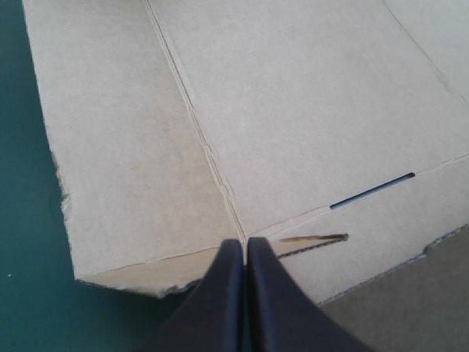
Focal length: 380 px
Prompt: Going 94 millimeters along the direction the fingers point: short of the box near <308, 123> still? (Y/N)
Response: Y

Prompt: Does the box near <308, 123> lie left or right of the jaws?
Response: Right

